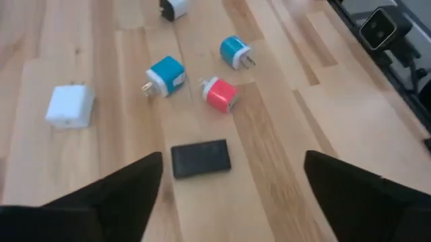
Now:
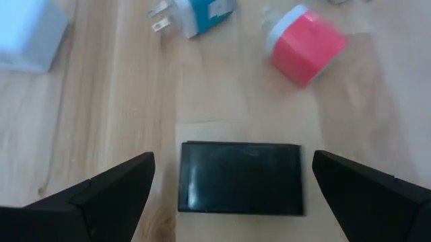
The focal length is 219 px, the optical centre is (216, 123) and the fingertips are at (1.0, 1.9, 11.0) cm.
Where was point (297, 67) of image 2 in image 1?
[220, 104]
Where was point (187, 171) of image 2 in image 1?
[175, 159]
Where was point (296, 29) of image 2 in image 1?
[216, 86]
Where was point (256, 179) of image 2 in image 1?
[208, 157]
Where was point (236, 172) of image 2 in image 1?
[198, 156]
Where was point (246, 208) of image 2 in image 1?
[206, 170]
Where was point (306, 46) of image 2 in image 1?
[222, 94]
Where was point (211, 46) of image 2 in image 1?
[176, 99]
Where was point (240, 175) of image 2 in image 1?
[200, 157]
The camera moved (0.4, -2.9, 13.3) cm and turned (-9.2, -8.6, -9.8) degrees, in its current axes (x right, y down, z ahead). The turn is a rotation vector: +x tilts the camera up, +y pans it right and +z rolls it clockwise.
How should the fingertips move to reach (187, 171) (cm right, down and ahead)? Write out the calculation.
Match in image 1: (175, 159)
Lens distortion: small
Without the rotation = (175, 159) rotated by (9.2, 8.6, 9.8) degrees = (206, 119)
Disparity in y = 119 − 171 = -52 px
Pixels from centre = 119 − 123 = -4 px
Depth = (focal length × move down − pixels from centre × move ahead) ÷ disparity = (219 × (-2.9) − (-4) × 13.3) ÷ (-52) = (-635.1 − (-53.2)) ÷ (-52) = -581.9 ÷ (-52) = 11.2 cm
Right of the camera = (x − centre x) × depth ÷ focal length = (187 − 216) × 11.2 ÷ 219 = -1.5 cm
Down from the camera = (y − centre y) × depth ÷ focal length = (171 − 123) × 11.2 ÷ 219 = 2.5 cm
From the fingertips = (right, down, depth) − fingertips = (-1.5, 2.5, 11.2) − (1.0, 1.9, 11.0) = (-2.5, 0.6, 0.2) cm
Between the fingers? maybe
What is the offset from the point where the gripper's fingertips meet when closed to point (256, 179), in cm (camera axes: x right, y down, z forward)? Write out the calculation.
Match in image 1: (208, 157)
Lens distortion: small
Without the rotation = (208, 157) rotated by (9.2, 8.6, 9.8) degrees = (238, 123)
Disparity in y = 123 − 179 = -56 px
Pixels from centre = 123 − 123 = 0 px
Depth = (focal length × move down − pixels from centre × move ahead) ÷ disparity = (219 × (-2.9) − 0 × 13.3) ÷ (-56) = (-635.1 − 0) ÷ (-56) = -635.1 ÷ (-56) = 11.3 cm
Right of the camera = (x − centre x) × depth ÷ focal length = (256 − 216) × 11.3 ÷ 219 = 2.1 cm
Down from the camera = (y − centre y) × depth ÷ focal length = (179 − 123) × 11.3 ÷ 219 = 2.9 cm
From the fingertips = (right, down, depth) − fingertips = (2.1, 2.9, 11.3) − (1.0, 1.9, 11.0) = (1.1, 1.0, 0.3) cm
Between the fingers? maybe
